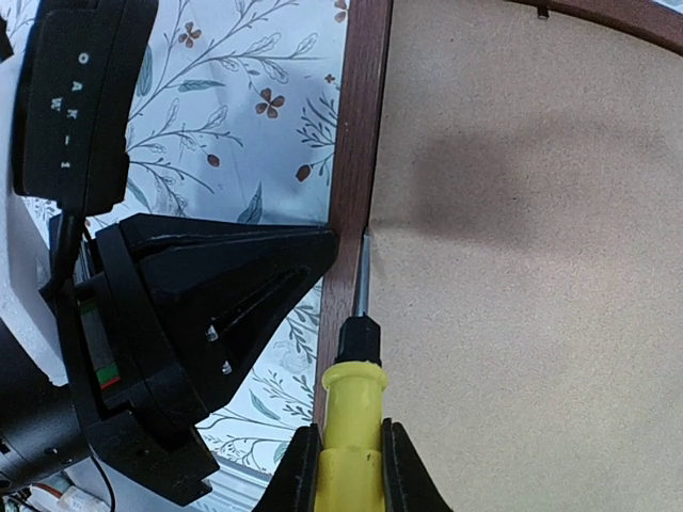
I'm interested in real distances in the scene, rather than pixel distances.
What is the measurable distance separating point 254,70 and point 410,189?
90mm

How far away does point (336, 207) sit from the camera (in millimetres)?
148

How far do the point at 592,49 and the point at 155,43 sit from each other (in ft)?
0.69

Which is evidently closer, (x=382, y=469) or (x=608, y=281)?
(x=382, y=469)

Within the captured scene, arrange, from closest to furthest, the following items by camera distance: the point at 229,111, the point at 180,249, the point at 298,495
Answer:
1. the point at 298,495
2. the point at 180,249
3. the point at 229,111

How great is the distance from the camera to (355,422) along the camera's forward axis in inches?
3.45

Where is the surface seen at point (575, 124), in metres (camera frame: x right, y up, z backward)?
(0.090, 0.050, -0.114)

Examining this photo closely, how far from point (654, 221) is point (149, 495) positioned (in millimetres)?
567

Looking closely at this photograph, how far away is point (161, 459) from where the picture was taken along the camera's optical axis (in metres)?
0.07

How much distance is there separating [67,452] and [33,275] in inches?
2.15

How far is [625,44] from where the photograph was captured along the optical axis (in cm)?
9.6

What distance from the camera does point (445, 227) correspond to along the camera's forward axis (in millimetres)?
144

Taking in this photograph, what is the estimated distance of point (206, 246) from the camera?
10.7cm

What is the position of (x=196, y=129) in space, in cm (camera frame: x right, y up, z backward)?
(-7.5, 6.4, -16.8)

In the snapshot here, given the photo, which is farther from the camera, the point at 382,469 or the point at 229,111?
the point at 229,111

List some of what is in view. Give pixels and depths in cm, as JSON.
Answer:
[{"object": "yellow screwdriver", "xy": [349, 399], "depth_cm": 9.3}]

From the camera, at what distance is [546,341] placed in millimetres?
146

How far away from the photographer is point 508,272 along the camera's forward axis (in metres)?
0.14
